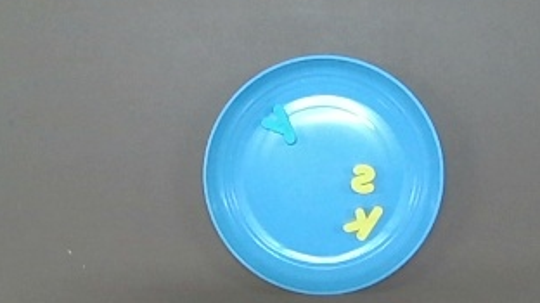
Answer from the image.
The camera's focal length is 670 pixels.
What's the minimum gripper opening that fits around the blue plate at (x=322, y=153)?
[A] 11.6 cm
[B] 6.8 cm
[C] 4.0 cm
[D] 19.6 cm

D

